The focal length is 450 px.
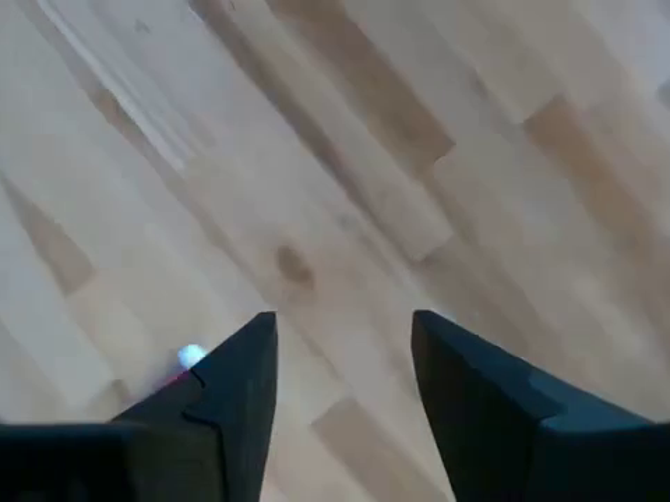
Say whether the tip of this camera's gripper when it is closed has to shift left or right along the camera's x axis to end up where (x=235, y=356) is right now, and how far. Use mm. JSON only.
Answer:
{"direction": "left", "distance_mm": 22}

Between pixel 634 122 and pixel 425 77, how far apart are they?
0.515 feet

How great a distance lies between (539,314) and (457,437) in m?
0.29

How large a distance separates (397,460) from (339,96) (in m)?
0.27

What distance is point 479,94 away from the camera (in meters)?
0.34

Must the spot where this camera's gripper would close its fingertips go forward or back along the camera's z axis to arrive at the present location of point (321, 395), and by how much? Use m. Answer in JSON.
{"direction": "forward", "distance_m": 0.226}

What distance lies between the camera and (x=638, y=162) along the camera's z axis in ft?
1.12

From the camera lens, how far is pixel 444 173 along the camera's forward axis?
0.34m

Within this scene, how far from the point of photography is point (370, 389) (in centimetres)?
33.7

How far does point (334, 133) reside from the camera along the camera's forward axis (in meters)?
0.33

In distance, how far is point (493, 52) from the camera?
1.109ft

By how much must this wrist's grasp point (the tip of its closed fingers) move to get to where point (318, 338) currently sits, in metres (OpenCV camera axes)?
(-0.017, 0.046, 0.226)

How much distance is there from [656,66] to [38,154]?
463 mm

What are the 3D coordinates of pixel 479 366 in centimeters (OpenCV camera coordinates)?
(2.4, 1.9, 7.7)

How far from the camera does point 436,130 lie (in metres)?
0.34

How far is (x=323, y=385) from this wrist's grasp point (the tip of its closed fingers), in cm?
24.1

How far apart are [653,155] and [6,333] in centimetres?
50.1

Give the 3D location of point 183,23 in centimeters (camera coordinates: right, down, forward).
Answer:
(-11.3, -17.0, 33.0)

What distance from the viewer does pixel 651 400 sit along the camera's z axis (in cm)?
34.5

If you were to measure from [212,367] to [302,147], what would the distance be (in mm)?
277

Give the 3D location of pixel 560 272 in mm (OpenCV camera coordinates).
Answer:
(165, 16, 342)

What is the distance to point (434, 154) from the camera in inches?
13.28
